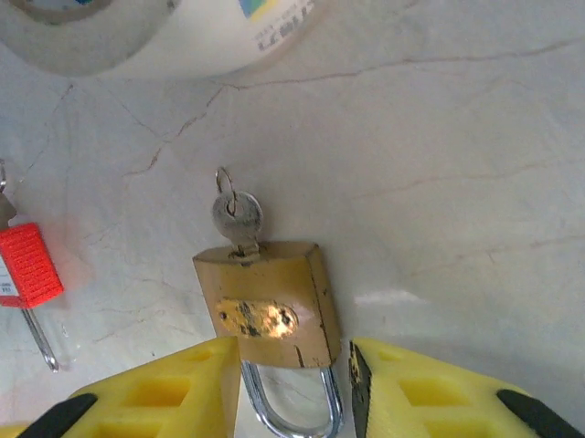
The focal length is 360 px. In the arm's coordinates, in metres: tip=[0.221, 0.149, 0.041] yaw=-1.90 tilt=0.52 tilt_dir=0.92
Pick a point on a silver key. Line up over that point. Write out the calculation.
Silver key: at (238, 218)
Going straight down, the gripper lands at: (327, 315)
Gap right in the image ≈ -0.032 m
Gap up in the image ≈ 0.027 m
Image right, in the arm's axes = (cos(yaw), sin(yaw)) = (cos(-1.90), sin(-1.90)) = (-0.323, -0.946)
Image up, in the arm's axes = (-sin(yaw), cos(yaw)) = (0.946, -0.323)
Move = gap right × image right + gap up × image up = -0.032 × (-0.323, -0.946) + 0.027 × (0.946, -0.323) = (0.036, 0.022) m
Target = tip + move = (0.221, 0.149) + (0.036, 0.022) = (0.257, 0.171) m
Length of the move = √(0.036² + 0.022²) = 0.042 m
Lined up already (within 0.02 m)? 0.042 ≥ 0.02, so no
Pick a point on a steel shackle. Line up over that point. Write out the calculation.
Steel shackle: at (292, 415)
Going straight down, the gripper lands at: (327, 315)
Gap right in the image ≈ -0.019 m
Gap up in the image ≈ -0.061 m
Image right, in the arm's axes = (cos(yaw), sin(yaw)) = (cos(-1.90), sin(-1.90)) = (-0.323, -0.946)
Image up, in the arm's axes = (-sin(yaw), cos(yaw)) = (0.946, -0.323)
Move = gap right × image right + gap up × image up = -0.019 × (-0.323, -0.946) + (-0.061) × (0.946, -0.323) = (-0.052, 0.038) m
Target = tip + move = (0.221, 0.149) + (-0.052, 0.038) = (0.169, 0.187) m
Length of the move = √((-0.052)² + 0.038²) = 0.064 m
Lined up already (within 0.02 m)? 0.064 ≥ 0.02, so no
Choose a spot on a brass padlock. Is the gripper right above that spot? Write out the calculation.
Brass padlock: at (271, 307)
Going straight down, the gripper lands at: (327, 315)
Gap right in the image ≈ -0.017 m
Gap up in the image ≈ 0.001 m
Image right, in the arm's axes = (cos(yaw), sin(yaw)) = (cos(-1.90), sin(-1.90)) = (-0.323, -0.946)
Image up, in the arm's axes = (-sin(yaw), cos(yaw)) = (0.946, -0.323)
Move = gap right × image right + gap up × image up = -0.017 × (-0.323, -0.946) + 0.001 × (0.946, -0.323) = (0.006, 0.016) m
Target = tip + move = (0.221, 0.149) + (0.006, 0.016) = (0.227, 0.165) m
Length of the move = √(0.006² + 0.016²) = 0.017 m
Lined up (within 0.02 m)? 0.017 < 0.02, so yes
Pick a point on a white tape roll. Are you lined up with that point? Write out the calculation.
White tape roll: at (136, 27)
Going straight down, the gripper lands at: (327, 315)
Gap right in the image ≈ -0.023 m
Gap up in the image ≈ 0.076 m
Image right, in the arm's axes = (cos(yaw), sin(yaw)) = (cos(-1.90), sin(-1.90)) = (-0.323, -0.946)
Image up, in the arm's axes = (-sin(yaw), cos(yaw)) = (0.946, -0.323)
Move = gap right × image right + gap up × image up = -0.023 × (-0.323, -0.946) + 0.076 × (0.946, -0.323) = (0.079, -0.003) m
Target = tip + move = (0.221, 0.149) + (0.079, -0.003) = (0.300, 0.146) m
Length of the move = √(0.079² + (-0.003)²) = 0.079 m
Lined up (within 0.02 m)? 0.079 ≥ 0.02, so no
